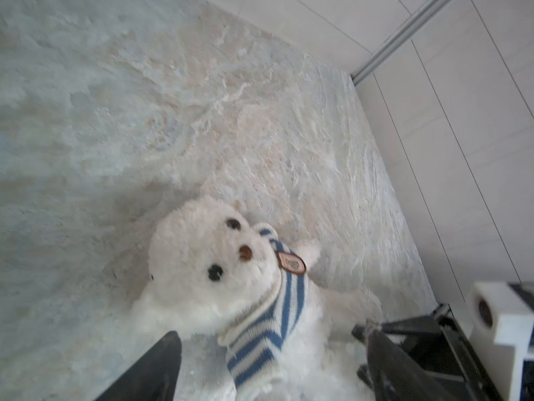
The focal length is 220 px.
**Question:** Find the left/right offset of the teddy bear at pixel <231, 286> relative to the tips of the gripper. In cm, please. Number only. Positive means right.
**Answer:** -3.2

**Question:** How far in front of the tool tip does the teddy bear at pixel <231, 286> sit along the approach axis, ignoring sideways offset in cm? Number only.
**Answer:** 8.0

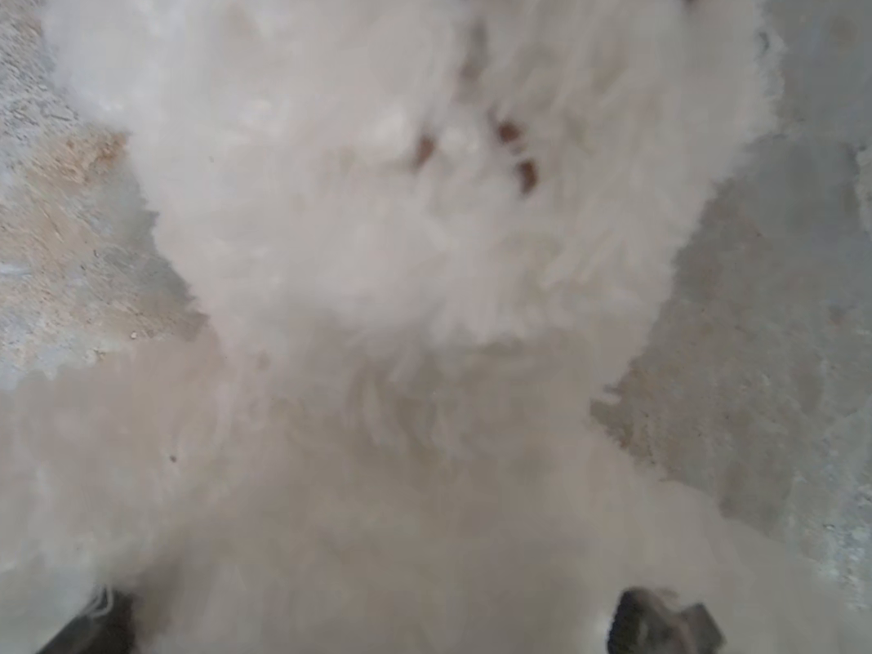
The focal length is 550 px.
**Question:** Find the left/right offset of the teddy bear at pixel <407, 2> relative to the tips of the gripper. In cm, please. Number only. Use signs: + is right.
**Answer:** 0.7

**Question:** How far in front of the tool tip does the teddy bear at pixel <407, 2> sit along the approach axis, ignoring sideways offset in cm? Number only.
**Answer:** 2.0

